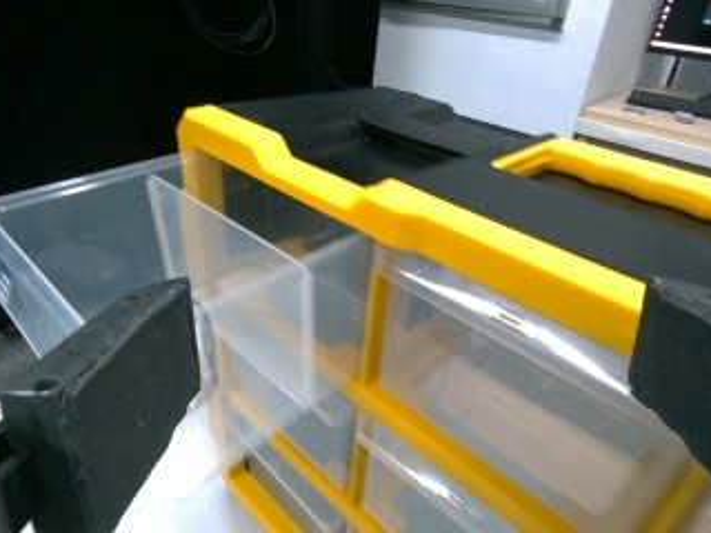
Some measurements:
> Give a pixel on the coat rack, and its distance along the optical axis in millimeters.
I don't see the coat rack anywhere in the frame.
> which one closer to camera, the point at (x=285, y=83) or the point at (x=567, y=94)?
the point at (x=567, y=94)
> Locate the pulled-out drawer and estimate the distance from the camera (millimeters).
(x=69, y=256), 216 millimeters
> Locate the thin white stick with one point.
I can't tell, because I don't see any thin white stick.
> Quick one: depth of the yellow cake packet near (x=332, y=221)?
There isn't a yellow cake packet in this view.
